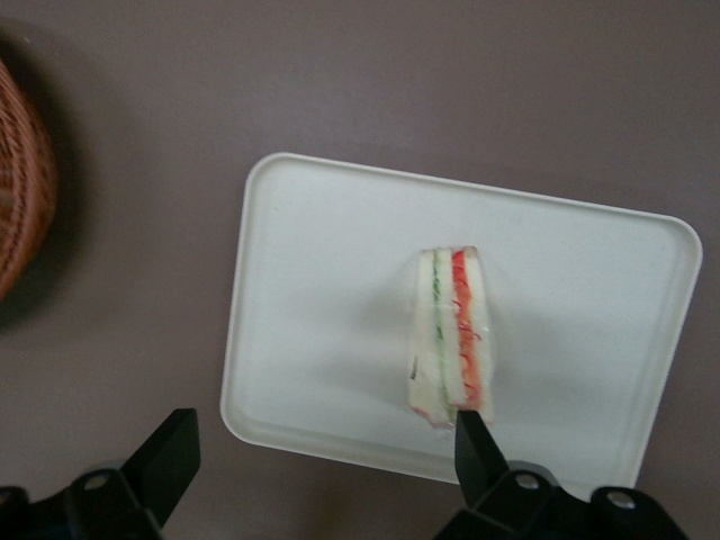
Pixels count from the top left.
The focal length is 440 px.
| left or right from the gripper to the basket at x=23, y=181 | Left |
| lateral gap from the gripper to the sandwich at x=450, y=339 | Right: 7.6 centimetres |
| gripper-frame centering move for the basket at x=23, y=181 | Left: 24.7 centimetres, up: 9.5 centimetres |
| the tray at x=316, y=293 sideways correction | Left: 2.8 centimetres |
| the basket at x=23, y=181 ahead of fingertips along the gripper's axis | 18.8 centimetres |
